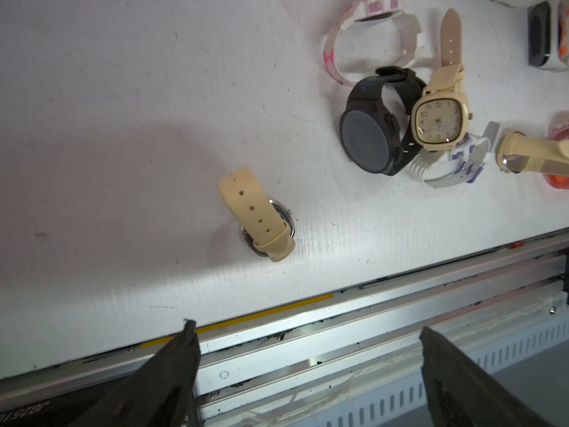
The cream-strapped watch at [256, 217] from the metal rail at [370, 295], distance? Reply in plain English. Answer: Approximately 148 millimeters.
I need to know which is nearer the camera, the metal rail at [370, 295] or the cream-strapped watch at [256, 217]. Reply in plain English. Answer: The cream-strapped watch is the nearer one.
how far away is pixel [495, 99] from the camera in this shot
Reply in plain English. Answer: It's 195 millimeters away.
